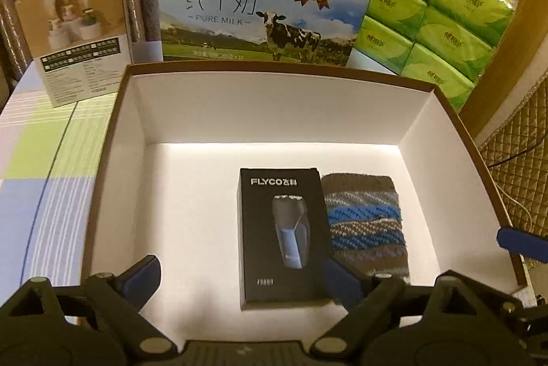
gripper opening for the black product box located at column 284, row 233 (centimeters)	8
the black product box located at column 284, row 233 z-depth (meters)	0.25
